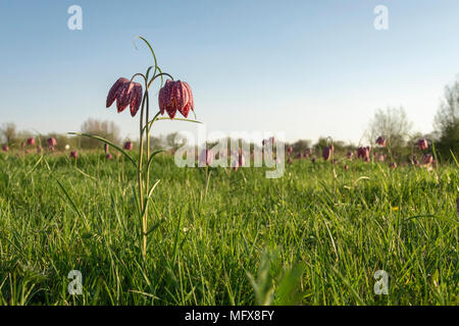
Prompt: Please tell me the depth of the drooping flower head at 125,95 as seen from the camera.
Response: 463 millimetres

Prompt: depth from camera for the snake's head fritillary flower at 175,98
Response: 457 millimetres

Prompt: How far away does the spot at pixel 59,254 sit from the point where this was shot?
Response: 514 millimetres

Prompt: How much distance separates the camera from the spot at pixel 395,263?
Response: 491 millimetres

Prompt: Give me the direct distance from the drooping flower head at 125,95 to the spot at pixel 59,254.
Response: 200 millimetres

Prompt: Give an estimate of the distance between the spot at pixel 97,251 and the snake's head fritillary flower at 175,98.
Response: 191 millimetres

